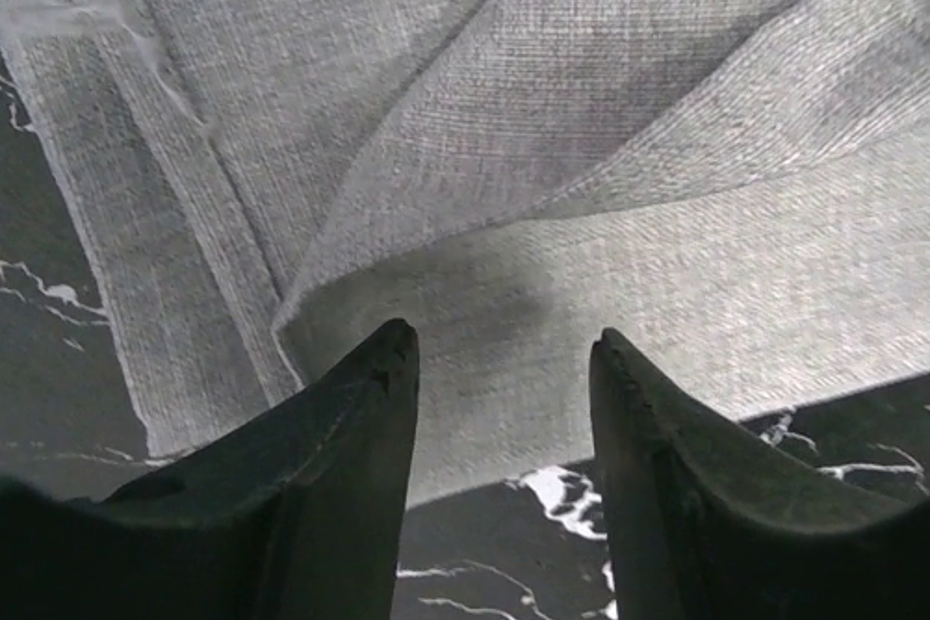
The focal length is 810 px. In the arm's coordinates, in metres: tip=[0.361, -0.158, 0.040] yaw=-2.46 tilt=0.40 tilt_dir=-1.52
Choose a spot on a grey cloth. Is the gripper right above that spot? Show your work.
Grey cloth: at (704, 65)
Spot straight below the gripper: (486, 298)
Offset right in the picture ≈ 0.034 m
Offset up in the picture ≈ 0.050 m
Picture right, in the arm's axes = (cos(yaw), sin(yaw)) = (cos(-2.46), sin(-2.46)) = (-0.777, -0.630)
Picture up, in the arm's axes = (-sin(yaw), cos(yaw)) = (0.630, -0.777)
Move = offset right × picture right + offset up × picture up = 0.034 × (-0.777, -0.630) + 0.050 × (0.630, -0.777) = (0.005, -0.060) m
New position = tip + move = (0.361, -0.158) + (0.005, -0.060) = (0.366, -0.218) m
Distance to move = √(0.005² + (-0.060)²) = 0.060 m
Lined up (within 0.02 m)? 0.060 ≥ 0.02, so no
